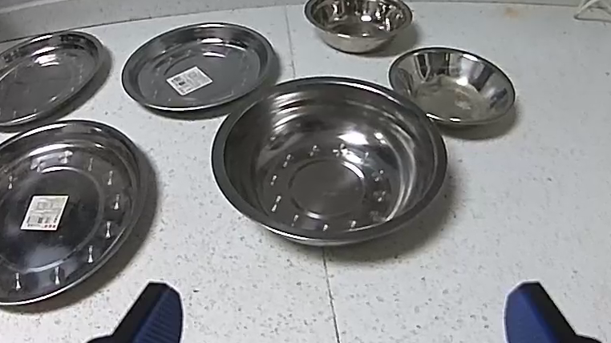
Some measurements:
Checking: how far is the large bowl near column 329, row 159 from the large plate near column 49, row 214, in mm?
About 263 millimeters
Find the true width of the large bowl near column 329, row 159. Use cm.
About 18.8 centimeters
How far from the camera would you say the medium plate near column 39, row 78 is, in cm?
About 52.7 centimeters
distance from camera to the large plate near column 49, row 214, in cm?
About 37.9 centimeters
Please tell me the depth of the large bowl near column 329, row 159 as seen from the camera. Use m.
About 0.444 meters
